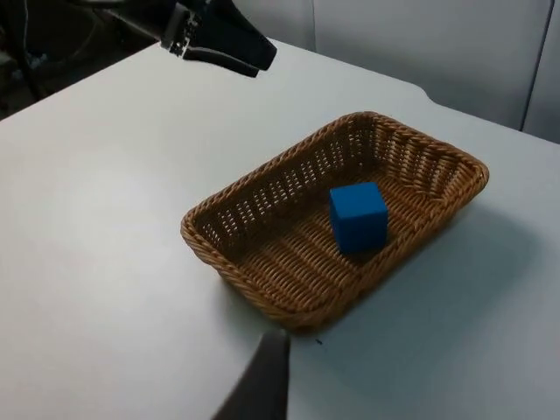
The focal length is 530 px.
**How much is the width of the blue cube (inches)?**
2.4 inches

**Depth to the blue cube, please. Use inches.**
20.8 inches

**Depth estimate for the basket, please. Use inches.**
18.0 inches

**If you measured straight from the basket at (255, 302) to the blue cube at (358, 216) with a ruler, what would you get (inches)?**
5.6 inches

